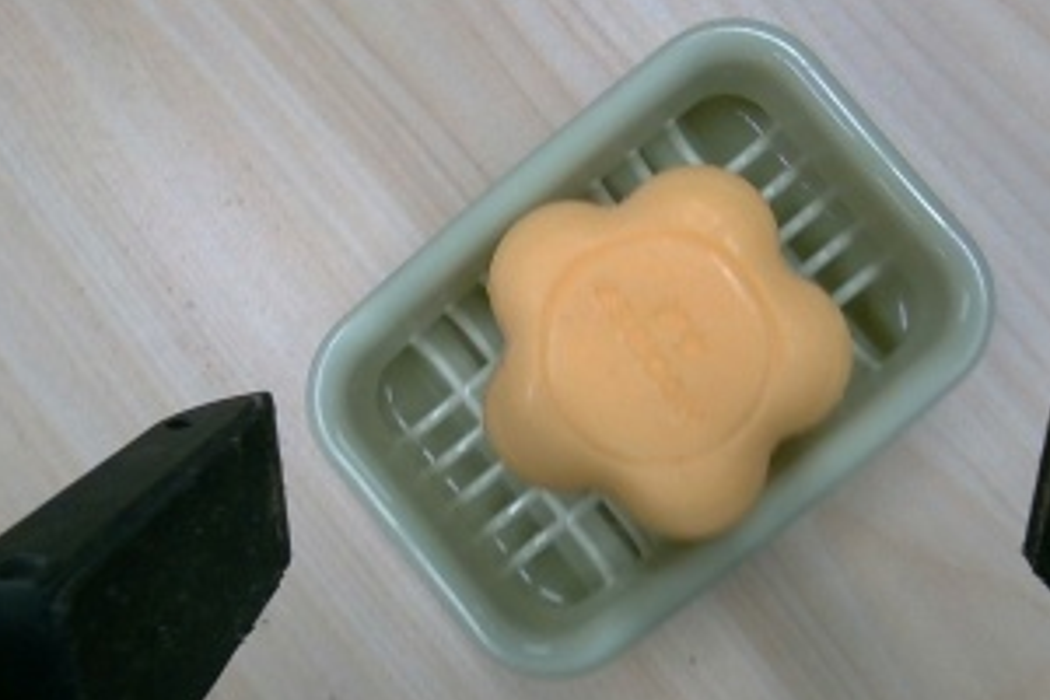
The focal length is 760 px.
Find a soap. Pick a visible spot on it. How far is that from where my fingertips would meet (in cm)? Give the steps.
Where the fingertips would meet: at (646, 414), depth ≈ 11.2 cm
Soap: at (663, 365), depth ≈ 12.2 cm
Ahead = object depth − fingertip depth = 12.2 − 11.2 = 1.0 cm
Right of the fingertips ≈ 0.3 cm
Down from the fingertips ≈ -0.7 cm
Distance = √(ahead² + right² + down²) = √(1.0² + 0.3² + (-0.7)²) = 1.3 cm
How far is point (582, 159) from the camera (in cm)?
15.1
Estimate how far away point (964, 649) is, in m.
0.17
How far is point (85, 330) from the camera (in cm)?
18.8
